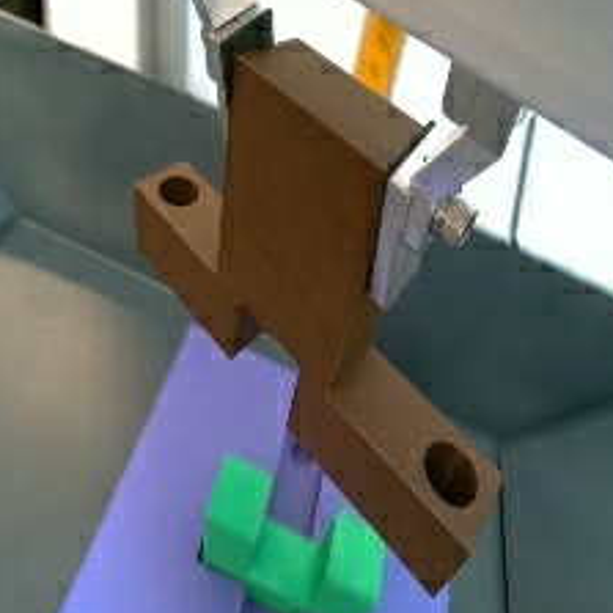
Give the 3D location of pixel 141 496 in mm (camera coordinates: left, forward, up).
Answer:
(110, 282, -94)

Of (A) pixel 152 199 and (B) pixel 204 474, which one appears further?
(B) pixel 204 474

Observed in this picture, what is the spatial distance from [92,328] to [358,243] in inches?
13.70

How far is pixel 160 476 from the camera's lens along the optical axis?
0.292 metres

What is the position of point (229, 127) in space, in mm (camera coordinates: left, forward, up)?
(27, 146, 46)

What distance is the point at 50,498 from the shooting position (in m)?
0.316

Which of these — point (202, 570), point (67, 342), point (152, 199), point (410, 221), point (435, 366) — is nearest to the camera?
point (410, 221)

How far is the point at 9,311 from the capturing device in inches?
15.15

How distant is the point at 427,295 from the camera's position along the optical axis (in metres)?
0.396

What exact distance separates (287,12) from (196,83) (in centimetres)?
11.0

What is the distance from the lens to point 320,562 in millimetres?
260

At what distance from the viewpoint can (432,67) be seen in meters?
0.391

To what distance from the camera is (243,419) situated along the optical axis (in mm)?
329

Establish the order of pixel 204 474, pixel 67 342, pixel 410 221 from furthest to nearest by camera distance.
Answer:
1. pixel 67 342
2. pixel 204 474
3. pixel 410 221

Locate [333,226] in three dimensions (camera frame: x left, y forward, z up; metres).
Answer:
(-0.008, 0.131, 0.018)

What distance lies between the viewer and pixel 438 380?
0.429 metres

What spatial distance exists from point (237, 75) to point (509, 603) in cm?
37.3

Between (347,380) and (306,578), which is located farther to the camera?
(306,578)

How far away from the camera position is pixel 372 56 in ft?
1.177

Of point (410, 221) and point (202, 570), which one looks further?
point (202, 570)

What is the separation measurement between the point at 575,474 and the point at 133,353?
40.2cm

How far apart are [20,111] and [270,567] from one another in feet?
1.270

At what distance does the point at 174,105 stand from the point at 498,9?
35.0 centimetres
